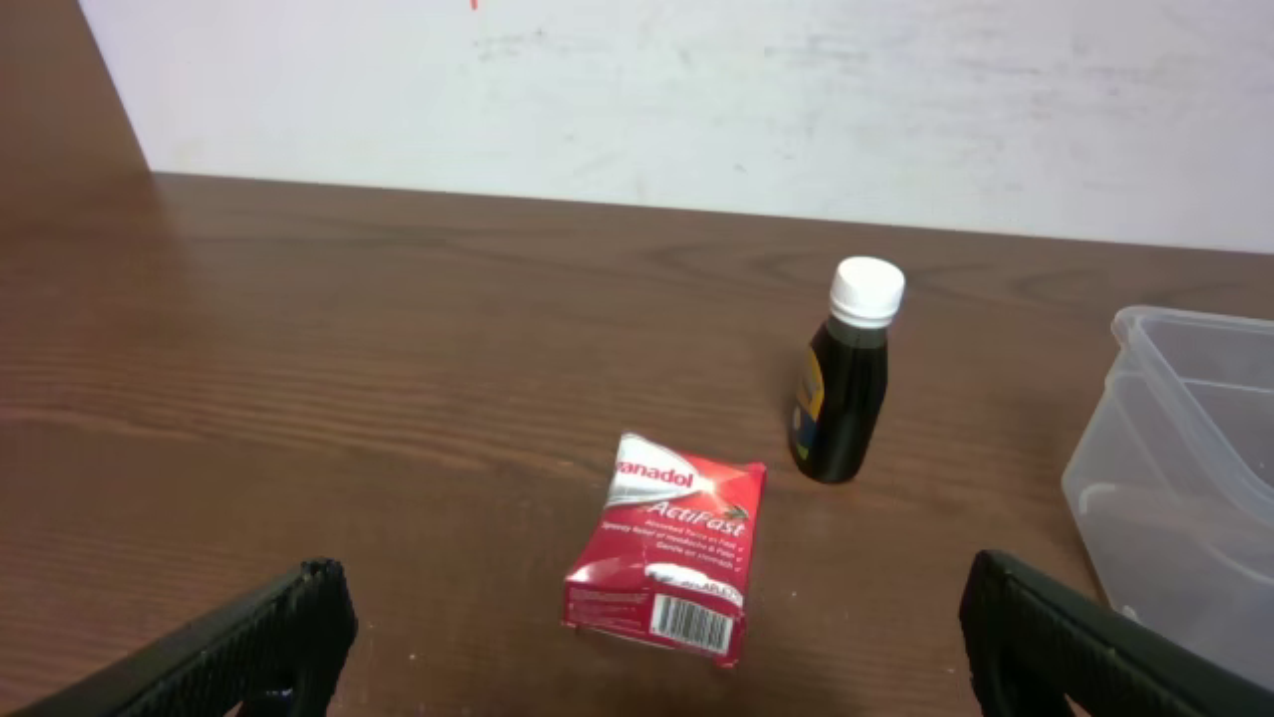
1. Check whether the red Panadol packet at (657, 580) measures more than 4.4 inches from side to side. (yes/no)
no
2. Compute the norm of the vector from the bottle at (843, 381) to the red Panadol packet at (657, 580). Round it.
approximately 5 inches
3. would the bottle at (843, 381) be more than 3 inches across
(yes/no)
no
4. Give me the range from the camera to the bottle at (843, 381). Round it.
approximately 11 inches
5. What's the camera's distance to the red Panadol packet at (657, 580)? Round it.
approximately 9 inches
